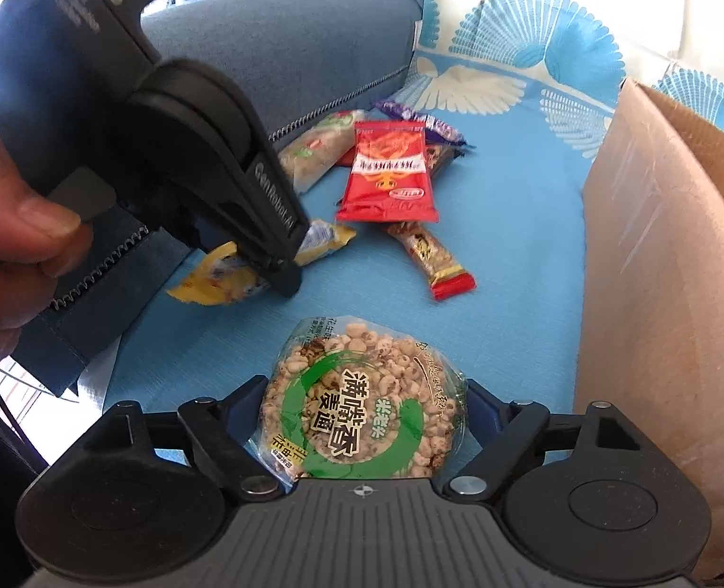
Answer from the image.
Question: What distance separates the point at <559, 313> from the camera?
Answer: Around 8.0 inches.

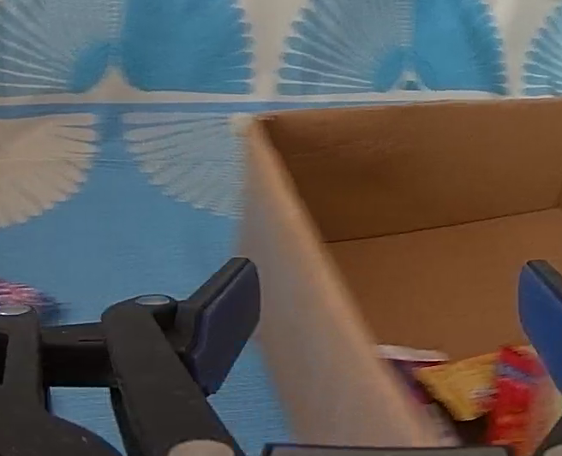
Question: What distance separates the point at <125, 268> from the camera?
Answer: Around 17.8 inches.

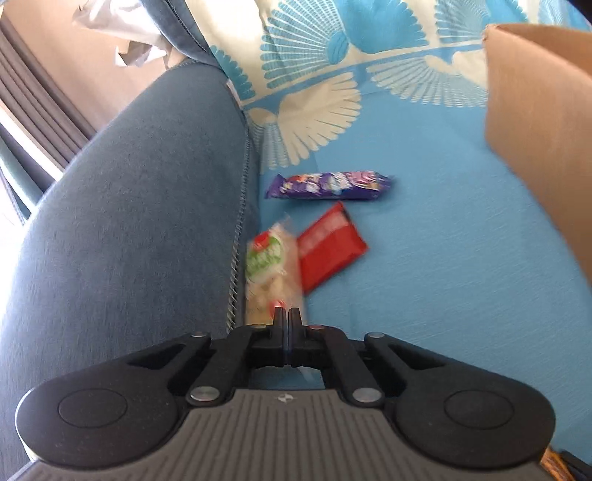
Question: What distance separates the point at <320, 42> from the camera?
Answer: Around 12.8 inches.

